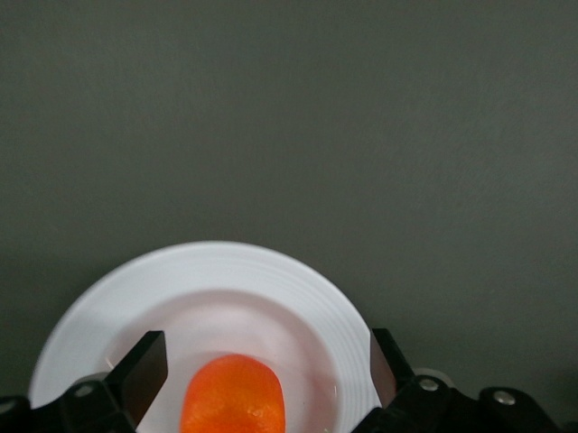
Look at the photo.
Compared with the jaws, the orange is off to the left.
Relative to my fingers, the plate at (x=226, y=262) is on my left.
